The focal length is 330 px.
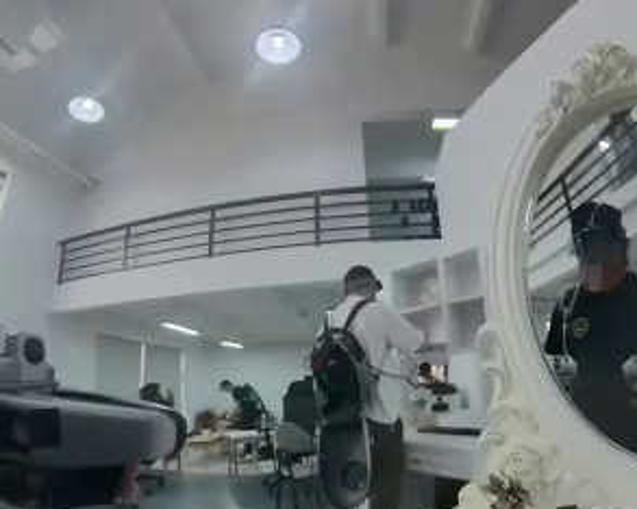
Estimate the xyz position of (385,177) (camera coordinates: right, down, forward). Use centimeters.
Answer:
(84.7, -100.7, 428.6)

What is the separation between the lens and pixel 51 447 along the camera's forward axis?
11.8 centimetres

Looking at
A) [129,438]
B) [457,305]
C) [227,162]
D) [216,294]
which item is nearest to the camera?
[129,438]

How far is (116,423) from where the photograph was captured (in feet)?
0.44

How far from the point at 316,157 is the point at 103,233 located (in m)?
3.16

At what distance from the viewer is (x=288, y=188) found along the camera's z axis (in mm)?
4294

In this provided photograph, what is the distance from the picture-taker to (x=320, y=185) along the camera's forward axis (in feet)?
13.94

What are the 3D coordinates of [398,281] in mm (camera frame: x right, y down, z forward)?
(596, 189, 2413)

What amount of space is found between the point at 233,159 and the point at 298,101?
1.21 metres

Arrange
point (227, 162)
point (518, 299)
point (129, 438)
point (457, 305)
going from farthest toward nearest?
1. point (227, 162)
2. point (457, 305)
3. point (518, 299)
4. point (129, 438)

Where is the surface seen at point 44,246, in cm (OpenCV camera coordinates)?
(-400.4, -33.5, 424.9)

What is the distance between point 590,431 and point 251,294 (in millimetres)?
3894

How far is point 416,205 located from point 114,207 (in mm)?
4193

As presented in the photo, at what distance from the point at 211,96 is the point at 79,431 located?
5.43 metres

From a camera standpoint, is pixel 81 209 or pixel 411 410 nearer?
pixel 411 410

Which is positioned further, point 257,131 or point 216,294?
point 257,131

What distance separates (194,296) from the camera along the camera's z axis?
403.3 cm

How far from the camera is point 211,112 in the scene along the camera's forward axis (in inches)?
190.22

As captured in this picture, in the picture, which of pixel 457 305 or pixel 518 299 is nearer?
pixel 518 299

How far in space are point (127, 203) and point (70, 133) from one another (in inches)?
64.69

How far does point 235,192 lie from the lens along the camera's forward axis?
4372mm

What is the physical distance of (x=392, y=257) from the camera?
3.79 metres

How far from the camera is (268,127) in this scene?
15.495ft
